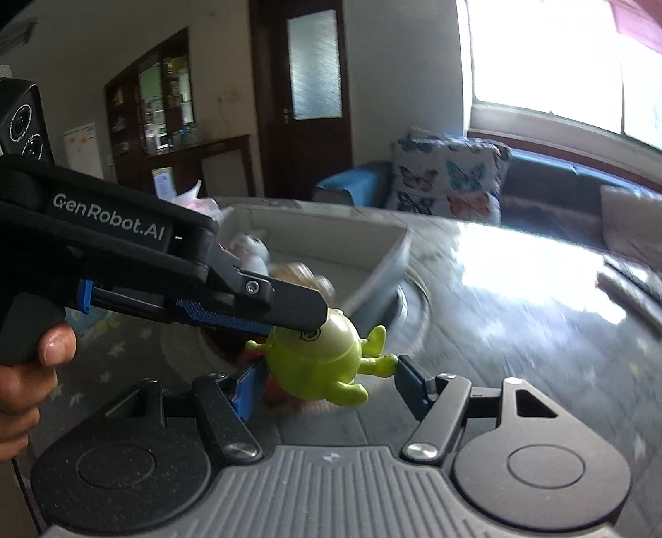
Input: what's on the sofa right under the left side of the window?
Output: a cushion with butterflies on it
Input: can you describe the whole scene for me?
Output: a black and grey gripper holds a little green toy over a table with a shiny patterned cover, and a pale open box sits behind it. someone's fingers are visible on the left, next to another dark piece of equipment. in the background there's a blue sofa with cushions, a bright window, a dark wooden door and a wooden cabinet.
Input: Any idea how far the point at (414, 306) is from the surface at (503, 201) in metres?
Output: Roughly 1.591 meters.
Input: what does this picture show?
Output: a gripper is holding a small green toy figure above a table in a living room.
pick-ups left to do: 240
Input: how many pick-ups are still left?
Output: 240 pick-ups
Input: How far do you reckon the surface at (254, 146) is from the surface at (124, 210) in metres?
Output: Roughly 2.711 meters.
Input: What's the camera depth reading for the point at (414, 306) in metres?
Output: Roughly 0.334 meters.
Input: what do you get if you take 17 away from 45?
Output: 45 minus 17 is 28.
